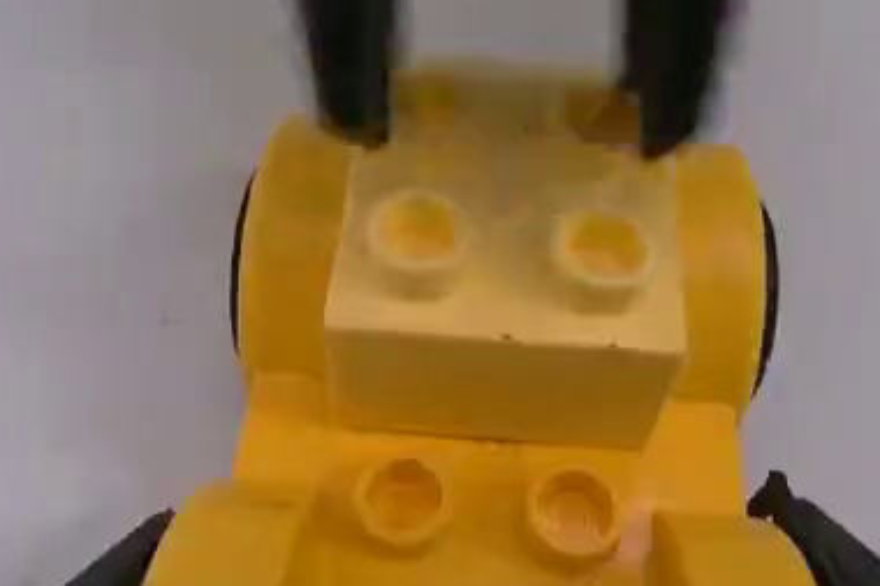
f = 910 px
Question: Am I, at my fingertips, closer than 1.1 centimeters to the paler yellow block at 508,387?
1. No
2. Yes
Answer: 1. No

